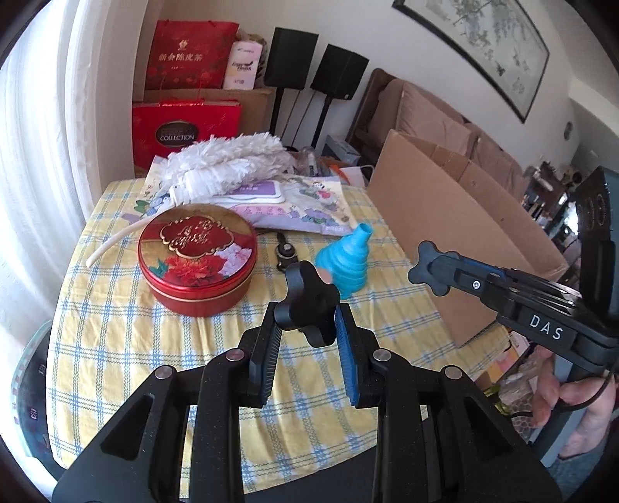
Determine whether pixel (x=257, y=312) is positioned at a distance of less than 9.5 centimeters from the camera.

No

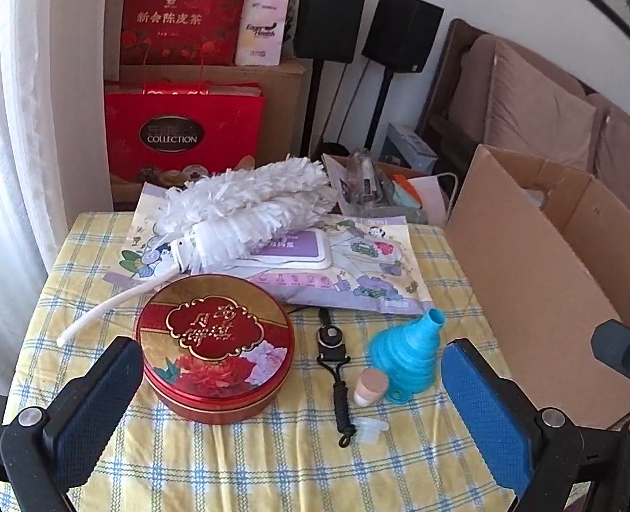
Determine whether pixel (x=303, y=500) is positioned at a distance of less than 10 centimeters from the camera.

No

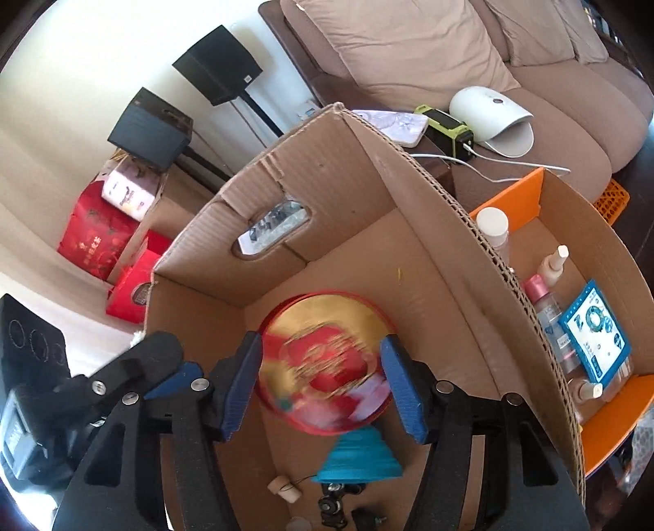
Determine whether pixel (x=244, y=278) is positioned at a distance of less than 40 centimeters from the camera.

Yes

